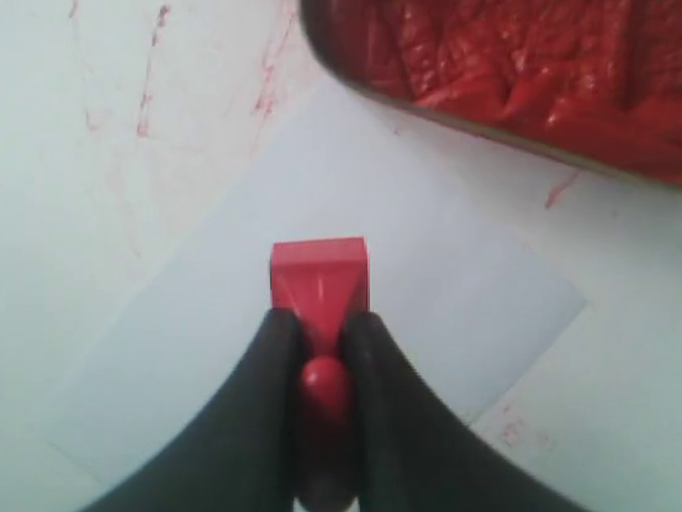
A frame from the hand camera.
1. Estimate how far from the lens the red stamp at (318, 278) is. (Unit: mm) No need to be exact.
119
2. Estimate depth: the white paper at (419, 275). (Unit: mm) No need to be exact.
196
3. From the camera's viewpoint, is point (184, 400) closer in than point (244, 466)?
no
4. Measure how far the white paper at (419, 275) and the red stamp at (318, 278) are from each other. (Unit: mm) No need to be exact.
82
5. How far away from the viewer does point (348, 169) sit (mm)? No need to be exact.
190
